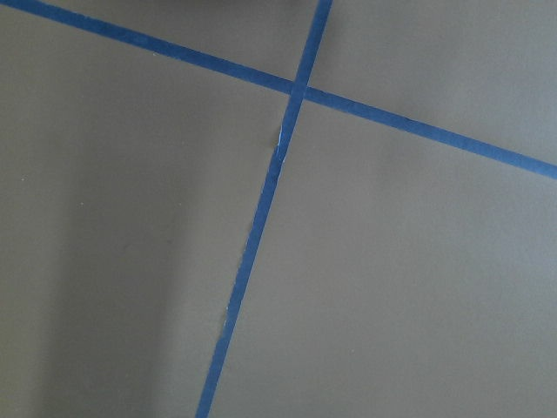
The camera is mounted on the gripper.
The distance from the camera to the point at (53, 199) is 30.2 centimeters.
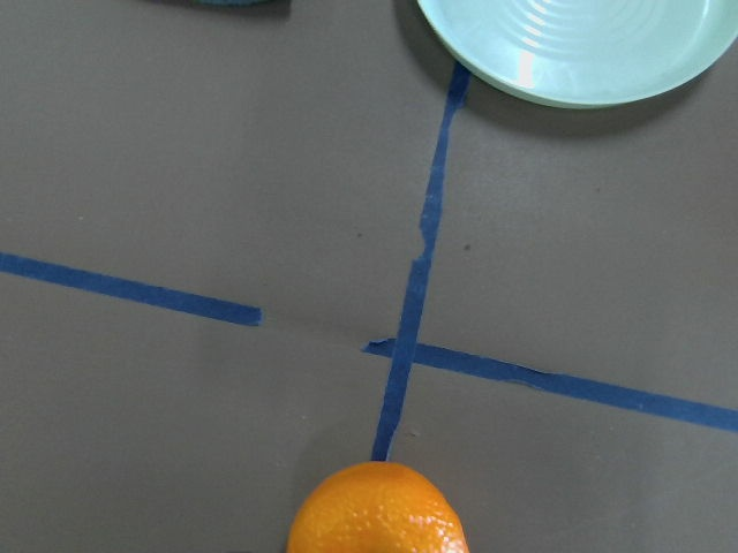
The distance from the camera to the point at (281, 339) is 26.2 centimeters.
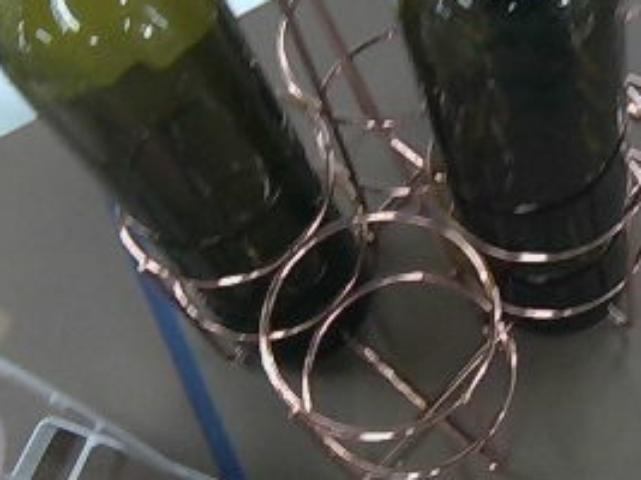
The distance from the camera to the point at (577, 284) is 45.2 centimeters.
